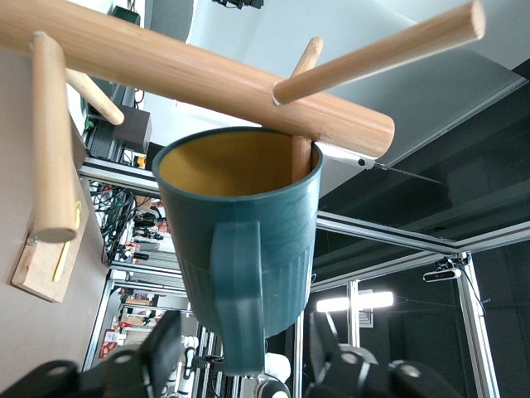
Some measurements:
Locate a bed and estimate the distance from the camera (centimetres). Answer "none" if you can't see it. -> none
Where in the image do you see the cup, and how far from the camera (in centimetres)? Answer "none" if you can't see it. -> (x=248, y=223), 12.8 centimeters
